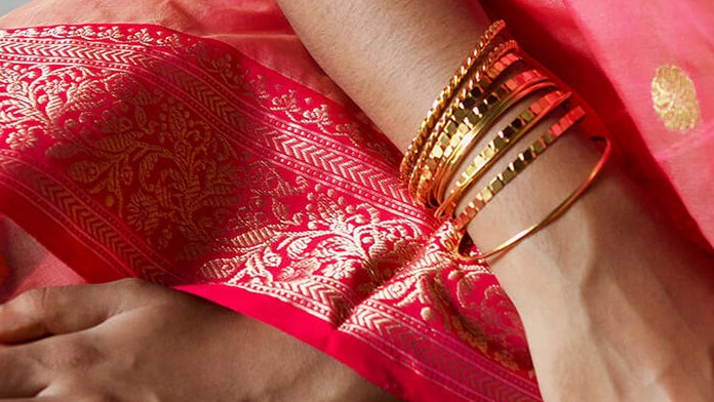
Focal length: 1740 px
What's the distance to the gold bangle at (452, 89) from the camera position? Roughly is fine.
56 cm

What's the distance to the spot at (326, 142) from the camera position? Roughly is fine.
60 cm

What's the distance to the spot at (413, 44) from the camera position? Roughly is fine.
58 cm

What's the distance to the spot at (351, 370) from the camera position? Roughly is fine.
55 cm

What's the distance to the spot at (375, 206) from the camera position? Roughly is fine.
59 cm

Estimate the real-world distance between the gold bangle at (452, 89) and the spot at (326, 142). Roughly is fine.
6 cm

